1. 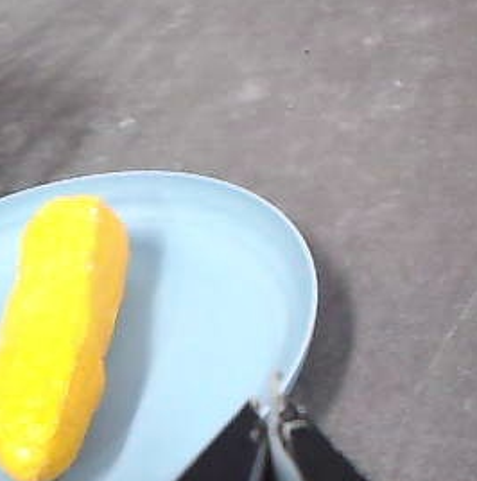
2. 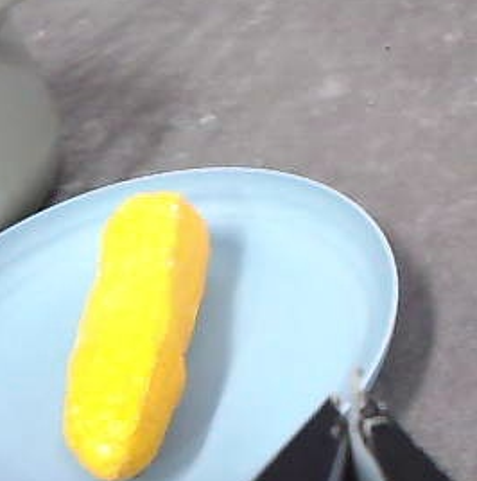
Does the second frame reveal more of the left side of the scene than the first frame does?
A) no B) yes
B
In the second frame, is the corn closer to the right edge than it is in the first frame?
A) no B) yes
B
